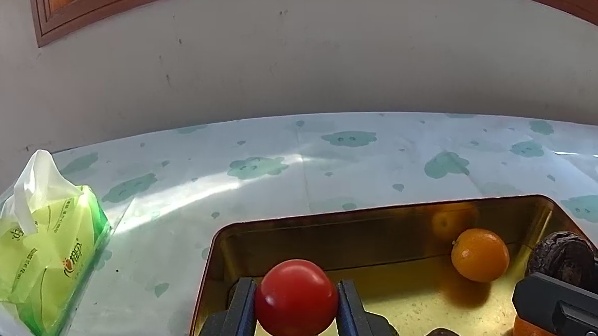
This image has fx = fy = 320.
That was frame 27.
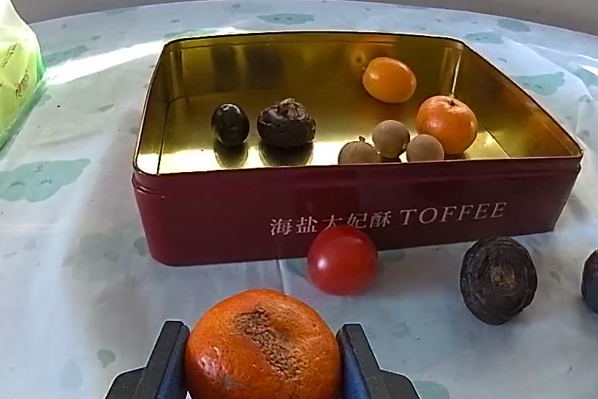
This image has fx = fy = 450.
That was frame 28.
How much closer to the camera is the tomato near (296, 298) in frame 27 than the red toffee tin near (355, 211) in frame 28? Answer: 9.3 cm
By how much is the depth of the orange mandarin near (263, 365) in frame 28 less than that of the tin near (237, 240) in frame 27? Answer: 8.5 cm
